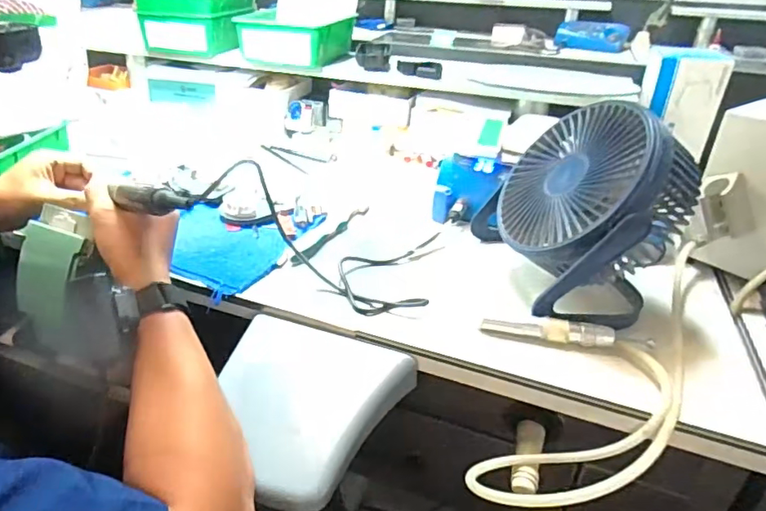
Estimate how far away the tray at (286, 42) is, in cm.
86.8
